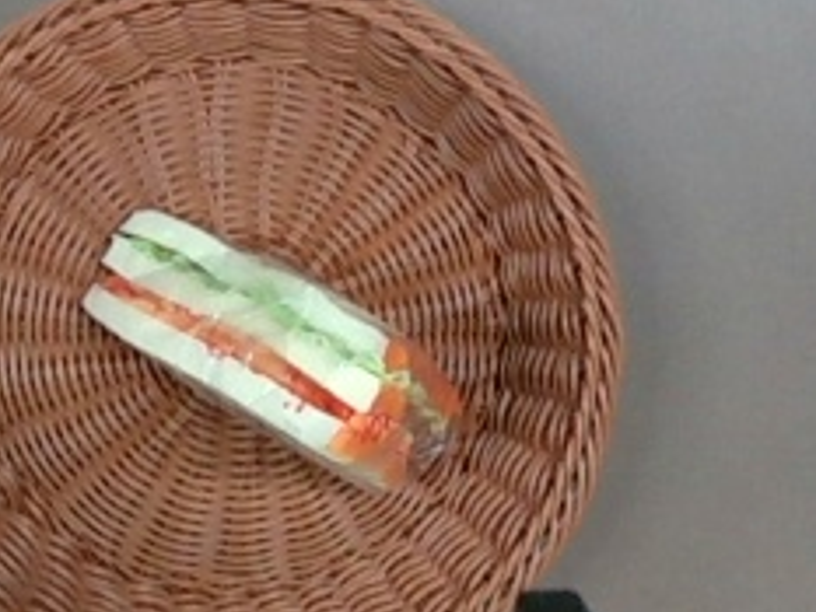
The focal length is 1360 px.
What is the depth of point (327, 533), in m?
0.555
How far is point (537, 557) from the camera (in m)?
0.519
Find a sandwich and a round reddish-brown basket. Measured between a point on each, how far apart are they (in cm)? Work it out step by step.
Sandwich: pixel (274, 351), depth ≈ 46.4 cm
Round reddish-brown basket: pixel (26, 491), depth ≈ 55.0 cm
Offset in the image plane ≈ 12.4 cm
Depth offset = 55.0 - 46.4 = 8.6 cm
Total distance = √(offset in the image plane² + depth offset²) = √(12.4² + 8.6²) = 15.1 cm
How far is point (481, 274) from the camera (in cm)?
55.7
